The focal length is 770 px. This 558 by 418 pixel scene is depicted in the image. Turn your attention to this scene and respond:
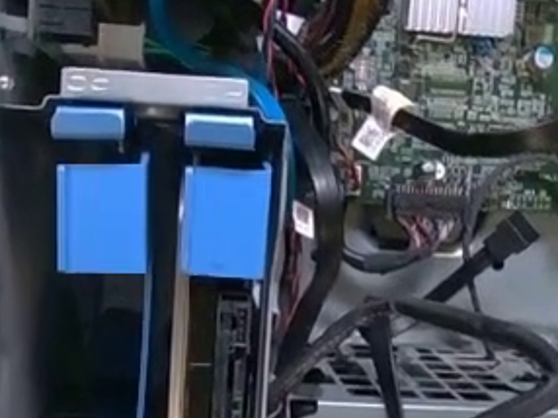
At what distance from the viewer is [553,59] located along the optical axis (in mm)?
327

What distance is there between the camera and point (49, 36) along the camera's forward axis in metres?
0.192

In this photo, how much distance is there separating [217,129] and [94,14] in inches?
1.99

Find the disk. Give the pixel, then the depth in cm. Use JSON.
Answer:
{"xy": [229, 381], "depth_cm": 19.3}

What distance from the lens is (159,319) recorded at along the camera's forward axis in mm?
219

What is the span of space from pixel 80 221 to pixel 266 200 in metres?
0.044

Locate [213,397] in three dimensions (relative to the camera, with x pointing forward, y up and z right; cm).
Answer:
(19.2, -4.8, -1.7)

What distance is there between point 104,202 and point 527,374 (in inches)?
7.39

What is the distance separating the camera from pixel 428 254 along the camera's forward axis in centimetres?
32.5

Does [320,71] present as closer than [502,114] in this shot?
Yes

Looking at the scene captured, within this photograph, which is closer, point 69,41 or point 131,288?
point 69,41

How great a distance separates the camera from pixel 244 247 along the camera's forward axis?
18.5 cm

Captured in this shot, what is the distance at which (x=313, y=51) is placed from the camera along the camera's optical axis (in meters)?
0.260

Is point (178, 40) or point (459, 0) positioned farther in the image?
point (459, 0)

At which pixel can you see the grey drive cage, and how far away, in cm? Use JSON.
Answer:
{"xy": [155, 88], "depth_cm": 18.1}

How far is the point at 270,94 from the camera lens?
0.229 m

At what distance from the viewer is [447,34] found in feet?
1.063

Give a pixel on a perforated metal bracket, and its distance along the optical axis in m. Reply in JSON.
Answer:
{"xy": [519, 381], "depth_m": 0.284}

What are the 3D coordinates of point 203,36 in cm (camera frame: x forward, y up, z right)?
(26.3, 5.8, -2.6)

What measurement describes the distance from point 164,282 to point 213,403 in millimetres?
36
